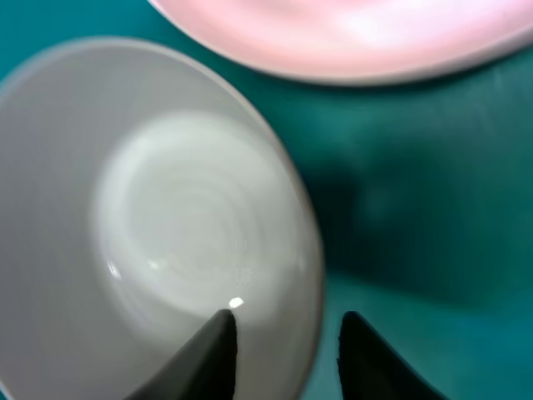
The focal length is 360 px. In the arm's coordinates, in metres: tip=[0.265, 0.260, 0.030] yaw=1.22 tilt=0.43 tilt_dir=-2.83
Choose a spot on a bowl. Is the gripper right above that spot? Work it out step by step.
Bowl: at (134, 222)
Spot straight below the gripper: (311, 290)
Gap right in the picture ≈ -0.071 m
Gap up in the picture ≈ 0.021 m
Picture right, in the arm's axes = (cos(yaw), sin(yaw)) = (cos(1.22), sin(1.22)) = (0.344, 0.939)
Picture up, in the arm's axes = (-sin(yaw), cos(yaw)) = (-0.939, 0.344)
Move = gap right × picture right + gap up × picture up = -0.071 × (0.344, 0.939) + 0.021 × (-0.939, 0.344) = (-0.044, -0.059) m
New position = tip + move = (0.265, 0.260) + (-0.044, -0.059) = (0.221, 0.201) m
Distance to move = √((-0.044)² + (-0.059)²) = 0.074 m
Lined up (within 0.02 m)? 0.074 ≥ 0.02, so no
